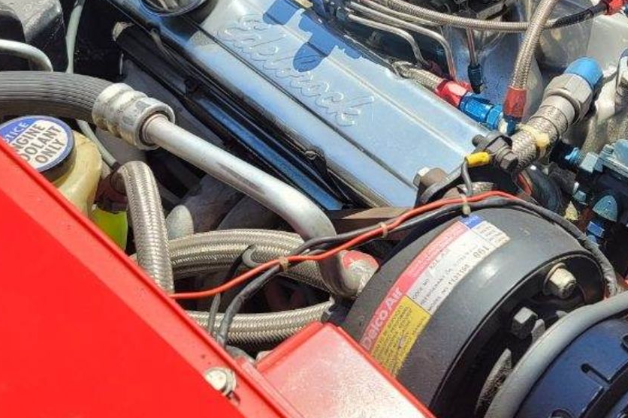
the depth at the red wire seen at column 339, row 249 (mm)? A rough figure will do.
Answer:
1136 millimetres
